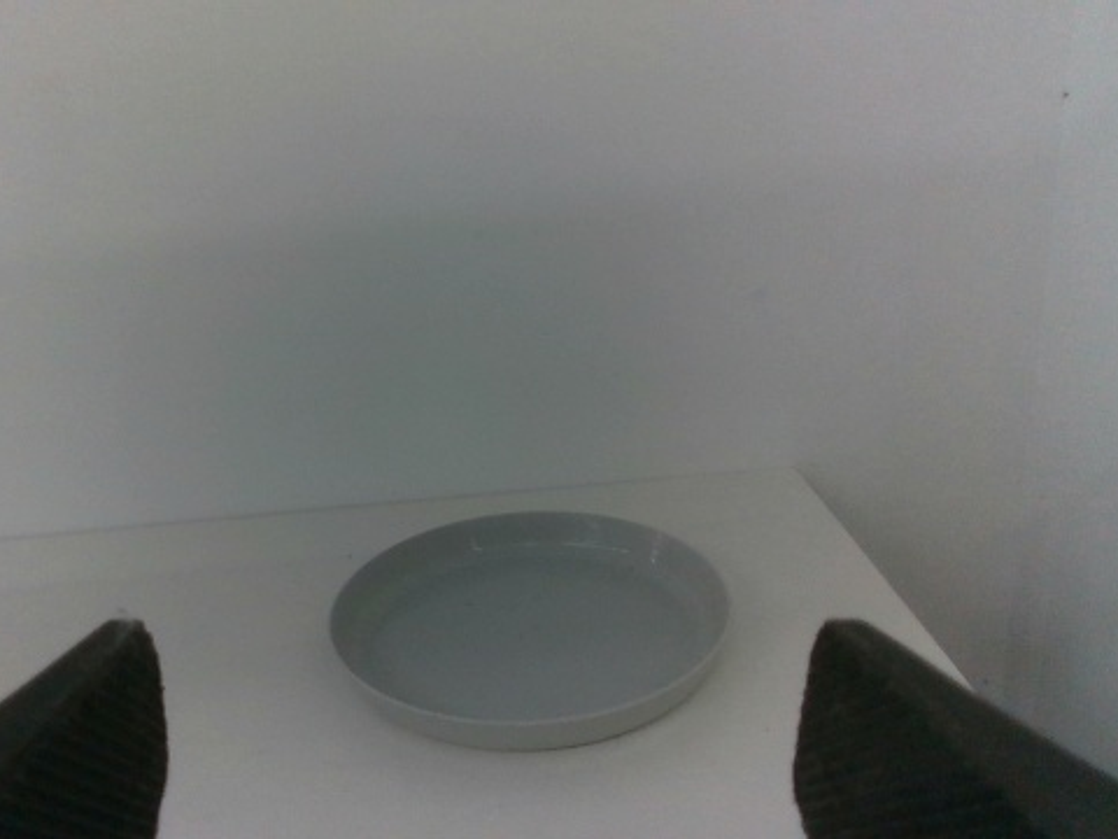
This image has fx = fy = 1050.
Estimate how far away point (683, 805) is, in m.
0.389
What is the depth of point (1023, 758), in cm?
8.6
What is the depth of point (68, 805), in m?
0.092
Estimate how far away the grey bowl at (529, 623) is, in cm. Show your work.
Physical span ≈ 18.1 cm
Opposite edges: (331, 630), (725, 630)
Span in pixels = 725 - 331 = 394 px
Distance from the camera = focal length · physical span / span in pixels = 1050 · 18.1 / 394 = 48.2 cm
